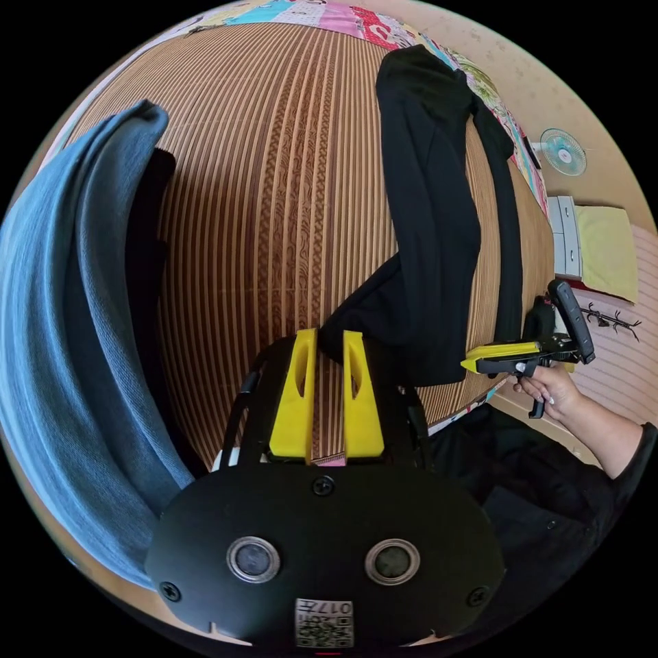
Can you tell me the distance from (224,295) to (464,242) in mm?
400

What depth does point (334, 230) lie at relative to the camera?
0.212m

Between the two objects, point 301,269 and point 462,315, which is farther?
point 462,315

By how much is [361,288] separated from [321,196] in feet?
0.412

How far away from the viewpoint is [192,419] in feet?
0.625

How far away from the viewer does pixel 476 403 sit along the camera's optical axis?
46.0 centimetres

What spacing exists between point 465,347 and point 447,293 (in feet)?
0.423

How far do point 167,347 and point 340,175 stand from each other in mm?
289

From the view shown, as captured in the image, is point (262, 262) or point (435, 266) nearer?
point (262, 262)

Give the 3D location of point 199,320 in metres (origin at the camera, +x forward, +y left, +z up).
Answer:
(0.175, 0.139, 0.016)

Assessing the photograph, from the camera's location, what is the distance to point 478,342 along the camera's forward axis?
390 millimetres

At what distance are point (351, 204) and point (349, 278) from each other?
0.098 meters

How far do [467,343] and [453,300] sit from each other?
128 millimetres

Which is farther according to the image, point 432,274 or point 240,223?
point 432,274

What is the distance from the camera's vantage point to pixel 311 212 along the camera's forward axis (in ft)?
0.643

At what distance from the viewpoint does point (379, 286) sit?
0.814 feet

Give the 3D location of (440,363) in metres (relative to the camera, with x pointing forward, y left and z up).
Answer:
(0.326, -0.202, -0.053)

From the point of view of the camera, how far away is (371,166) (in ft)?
0.674

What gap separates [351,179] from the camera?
0.662 feet

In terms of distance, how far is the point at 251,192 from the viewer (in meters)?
0.164

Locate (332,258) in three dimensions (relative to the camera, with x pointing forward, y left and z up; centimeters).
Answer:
(22.0, -0.1, 9.1)
